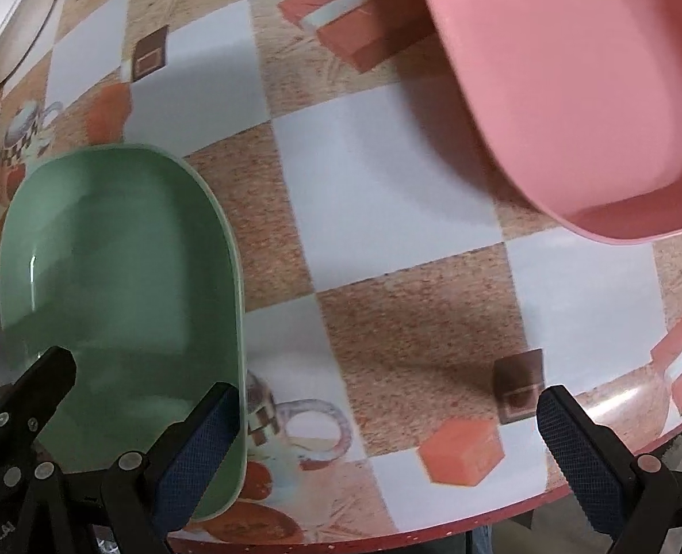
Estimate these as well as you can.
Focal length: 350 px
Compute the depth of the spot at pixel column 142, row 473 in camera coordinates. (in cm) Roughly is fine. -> 6 cm.
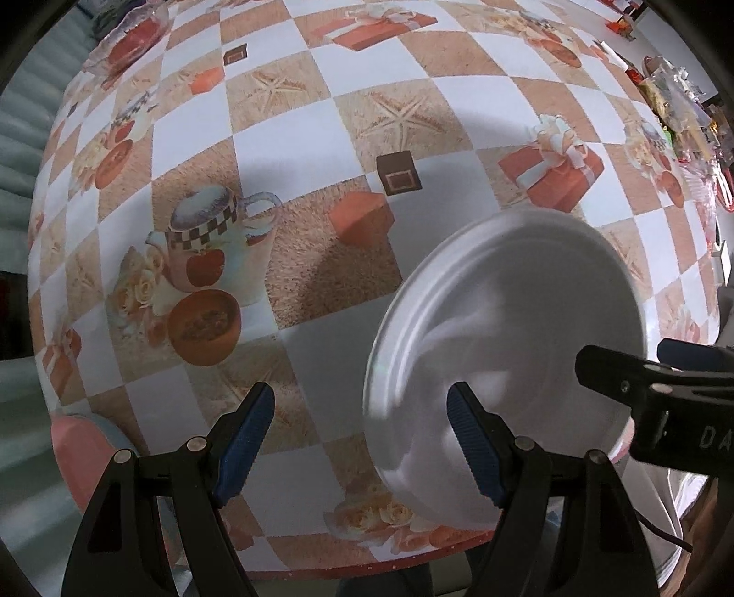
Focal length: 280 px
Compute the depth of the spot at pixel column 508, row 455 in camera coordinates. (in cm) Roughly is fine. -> 7 cm.
